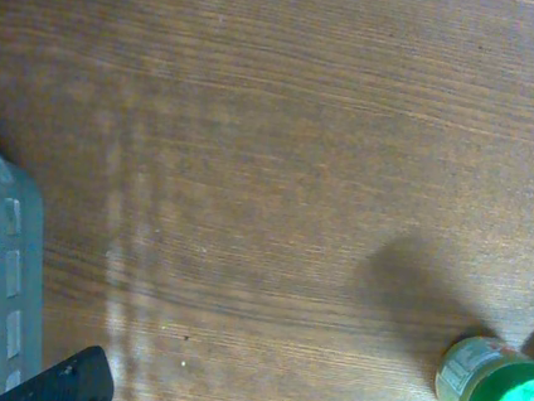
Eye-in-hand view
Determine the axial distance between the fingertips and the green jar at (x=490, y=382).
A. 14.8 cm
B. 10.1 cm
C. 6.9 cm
B.
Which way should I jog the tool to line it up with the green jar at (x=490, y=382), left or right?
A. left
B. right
B.
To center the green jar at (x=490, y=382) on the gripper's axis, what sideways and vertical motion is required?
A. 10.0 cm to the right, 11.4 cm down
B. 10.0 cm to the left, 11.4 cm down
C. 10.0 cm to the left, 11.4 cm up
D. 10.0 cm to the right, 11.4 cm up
A.
